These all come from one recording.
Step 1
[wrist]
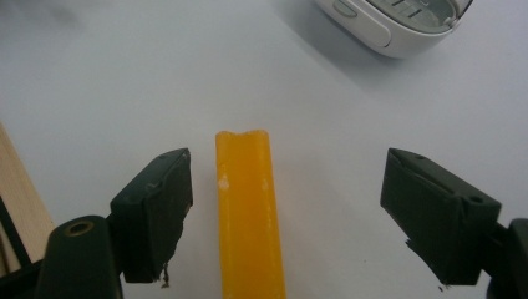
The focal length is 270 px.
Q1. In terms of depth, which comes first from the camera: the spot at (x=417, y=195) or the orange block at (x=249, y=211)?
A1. The spot at (x=417, y=195) is closer.

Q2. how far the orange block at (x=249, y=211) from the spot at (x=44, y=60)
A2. My estimate is 23.2 cm.

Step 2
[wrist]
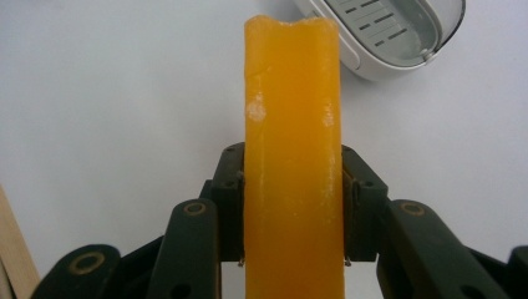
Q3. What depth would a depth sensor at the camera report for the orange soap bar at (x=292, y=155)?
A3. Estimated at 8.2 cm.

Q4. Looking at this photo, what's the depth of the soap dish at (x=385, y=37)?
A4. It's 19.3 cm away.

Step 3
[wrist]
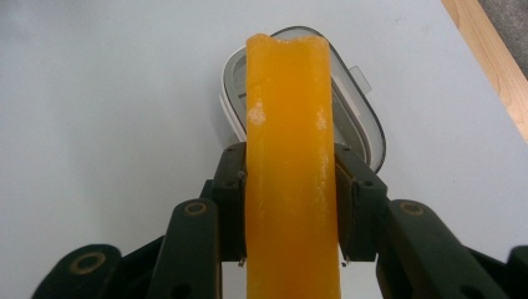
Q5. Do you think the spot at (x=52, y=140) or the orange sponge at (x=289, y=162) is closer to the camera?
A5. The orange sponge at (x=289, y=162), it seems.

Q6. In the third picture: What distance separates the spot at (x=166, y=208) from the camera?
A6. Roughly 21.3 cm from the viewpoint.

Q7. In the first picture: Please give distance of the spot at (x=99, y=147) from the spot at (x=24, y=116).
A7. Roughly 6.8 cm.

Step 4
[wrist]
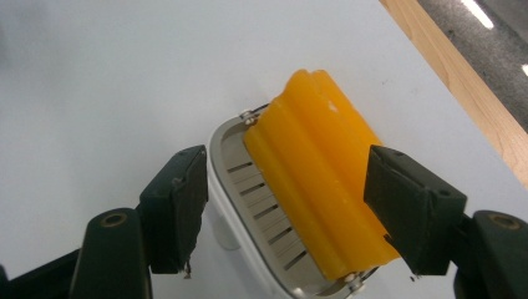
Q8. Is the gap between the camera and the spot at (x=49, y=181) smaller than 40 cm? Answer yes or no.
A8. Yes.

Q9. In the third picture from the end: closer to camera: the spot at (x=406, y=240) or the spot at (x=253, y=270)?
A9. It's the spot at (x=406, y=240).

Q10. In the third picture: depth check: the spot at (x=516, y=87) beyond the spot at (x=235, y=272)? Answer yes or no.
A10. Yes.

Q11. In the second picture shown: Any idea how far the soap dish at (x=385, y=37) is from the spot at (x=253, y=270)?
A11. Approximately 18.6 cm.

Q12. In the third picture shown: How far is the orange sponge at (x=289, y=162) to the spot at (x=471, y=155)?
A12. They're about 23.4 cm apart.

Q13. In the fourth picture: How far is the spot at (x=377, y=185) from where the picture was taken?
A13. Somewhere near 9.2 cm.

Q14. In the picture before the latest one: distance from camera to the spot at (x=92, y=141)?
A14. 22.0 cm, roughly.

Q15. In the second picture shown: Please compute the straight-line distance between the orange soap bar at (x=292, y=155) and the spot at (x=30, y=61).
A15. Around 24.8 cm, point to point.

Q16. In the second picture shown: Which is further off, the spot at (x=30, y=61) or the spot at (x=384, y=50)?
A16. The spot at (x=30, y=61).

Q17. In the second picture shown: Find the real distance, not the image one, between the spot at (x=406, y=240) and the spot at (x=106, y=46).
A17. Estimated: 25.3 cm.

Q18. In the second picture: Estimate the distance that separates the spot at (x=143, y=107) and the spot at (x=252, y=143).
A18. It's about 16.3 cm.

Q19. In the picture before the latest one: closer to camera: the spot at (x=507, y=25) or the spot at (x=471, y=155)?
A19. Closer: the spot at (x=471, y=155)

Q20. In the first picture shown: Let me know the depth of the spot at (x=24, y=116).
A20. About 21.3 cm.

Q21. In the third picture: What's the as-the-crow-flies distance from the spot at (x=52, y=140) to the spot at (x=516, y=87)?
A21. About 43.6 cm apart.

